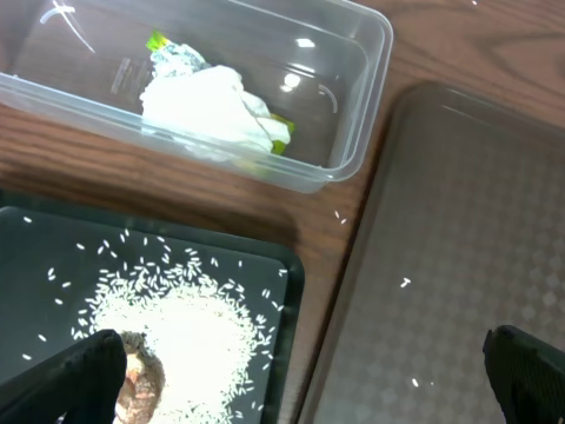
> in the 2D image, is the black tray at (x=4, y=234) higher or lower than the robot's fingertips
Higher
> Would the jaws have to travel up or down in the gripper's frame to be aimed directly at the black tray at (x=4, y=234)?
Down
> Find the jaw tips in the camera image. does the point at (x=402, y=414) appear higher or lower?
Lower
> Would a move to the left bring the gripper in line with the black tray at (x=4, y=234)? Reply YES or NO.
YES
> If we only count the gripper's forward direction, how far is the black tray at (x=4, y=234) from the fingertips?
Roughly 199 mm
